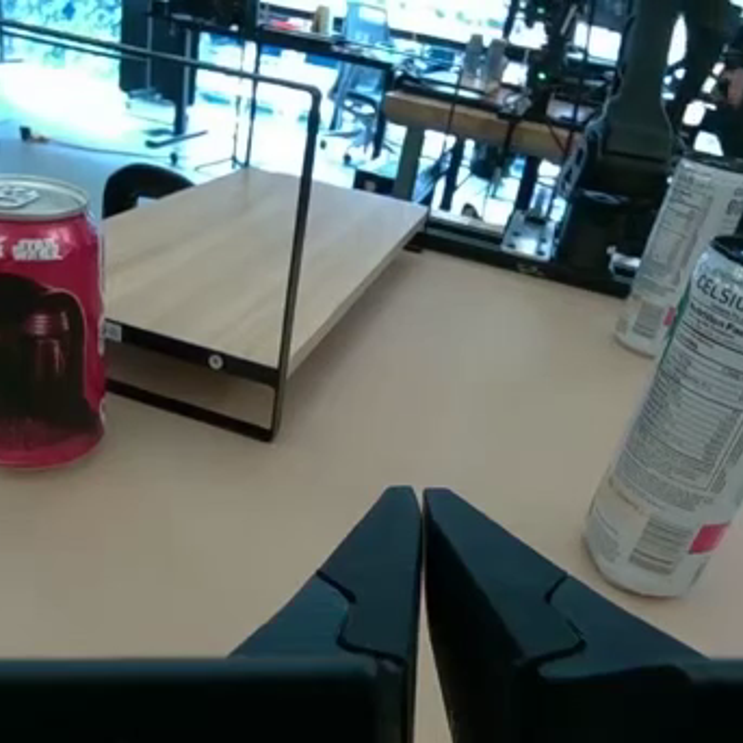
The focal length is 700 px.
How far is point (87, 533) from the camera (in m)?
0.297
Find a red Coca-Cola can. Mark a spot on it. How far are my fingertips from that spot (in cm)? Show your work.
Where the fingertips would meet: at (418, 520), depth ~ 11.0 cm
Red Coca-Cola can: at (16, 237), depth ~ 26.5 cm
Forward = object depth - fingertip depth = 26.5 - 11.0 = 15.5 cm
Right of the fingertips ~ -13.8 cm
Down from the fingertips ~ -8.0 cm
Distance = sqrt(forward**2 + right**2 + down**2) = sqrt(15.5**2 + (-13.8)**2 + (-8.0)**2) = 22.2 cm
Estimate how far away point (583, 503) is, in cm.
38.3
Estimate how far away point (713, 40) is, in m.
0.517
